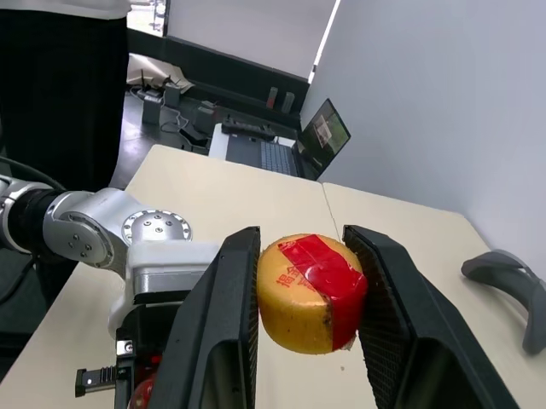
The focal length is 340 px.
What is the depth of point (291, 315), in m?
0.073
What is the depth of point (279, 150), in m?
1.104
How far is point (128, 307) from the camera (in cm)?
18.7
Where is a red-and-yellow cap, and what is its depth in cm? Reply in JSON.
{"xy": [310, 293], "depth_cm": 7.3}
